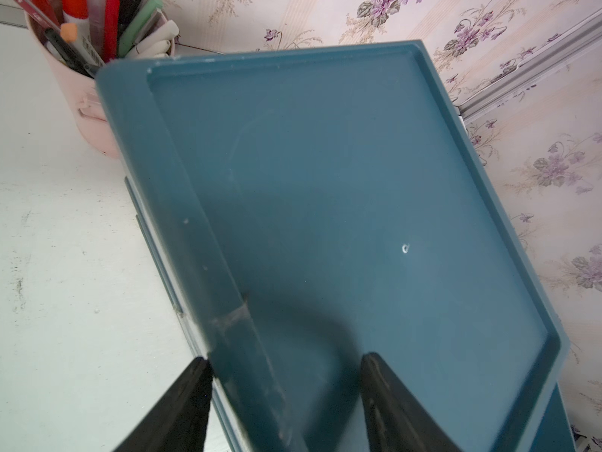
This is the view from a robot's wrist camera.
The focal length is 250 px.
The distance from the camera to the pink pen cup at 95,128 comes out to 0.222 m.
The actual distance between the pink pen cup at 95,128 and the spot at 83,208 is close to 0.076 m.
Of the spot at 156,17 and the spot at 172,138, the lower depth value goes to the spot at 172,138.
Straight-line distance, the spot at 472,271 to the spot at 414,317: 0.060 m.
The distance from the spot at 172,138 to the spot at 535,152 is 0.808 m.
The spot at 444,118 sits 0.178 m from the camera.
